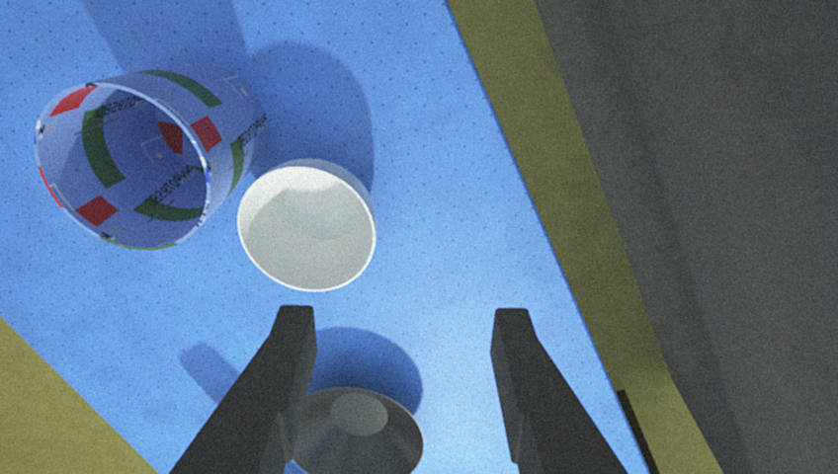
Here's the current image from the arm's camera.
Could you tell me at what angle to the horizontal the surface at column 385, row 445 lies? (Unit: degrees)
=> 40°
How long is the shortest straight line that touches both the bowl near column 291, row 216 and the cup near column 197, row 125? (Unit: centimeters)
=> 0.7 cm
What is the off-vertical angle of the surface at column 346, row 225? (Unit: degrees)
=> 90°
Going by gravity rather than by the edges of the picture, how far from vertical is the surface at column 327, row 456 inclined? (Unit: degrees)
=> 49°
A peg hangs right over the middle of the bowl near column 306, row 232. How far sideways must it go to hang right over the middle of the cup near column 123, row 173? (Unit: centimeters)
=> 10.4 cm
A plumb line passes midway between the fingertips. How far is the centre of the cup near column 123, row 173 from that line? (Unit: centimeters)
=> 17.5 cm
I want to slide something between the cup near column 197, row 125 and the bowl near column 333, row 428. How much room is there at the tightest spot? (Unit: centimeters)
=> 19.5 cm
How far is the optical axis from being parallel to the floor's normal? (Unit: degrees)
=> 27°
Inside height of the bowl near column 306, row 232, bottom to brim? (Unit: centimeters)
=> 5.0 cm
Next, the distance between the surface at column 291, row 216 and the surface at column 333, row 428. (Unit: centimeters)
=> 23.6 cm
